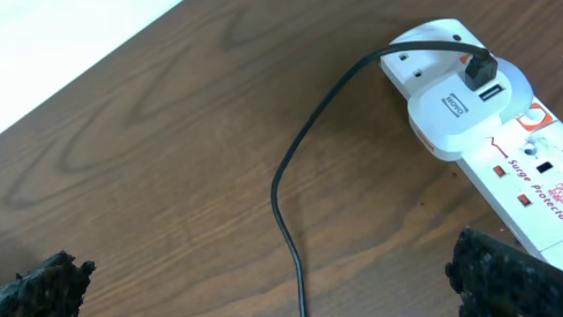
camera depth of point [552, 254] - 240 mm
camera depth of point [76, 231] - 384 mm
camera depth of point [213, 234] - 336 mm
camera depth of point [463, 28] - 295 mm
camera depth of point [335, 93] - 337 mm
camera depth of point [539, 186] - 250 mm
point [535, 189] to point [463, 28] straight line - 130 mm
